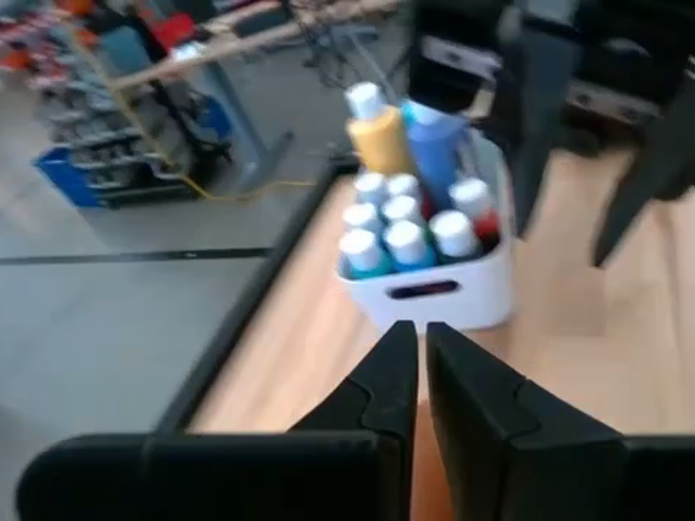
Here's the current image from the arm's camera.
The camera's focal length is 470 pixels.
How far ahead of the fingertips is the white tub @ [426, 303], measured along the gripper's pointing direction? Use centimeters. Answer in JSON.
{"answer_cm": 24.1}
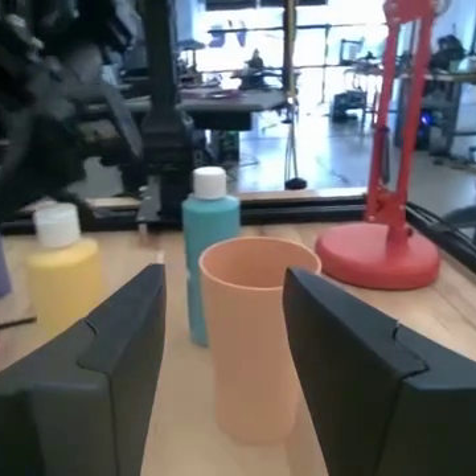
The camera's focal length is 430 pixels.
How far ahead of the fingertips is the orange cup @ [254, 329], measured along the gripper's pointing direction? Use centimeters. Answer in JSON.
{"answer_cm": 12.4}
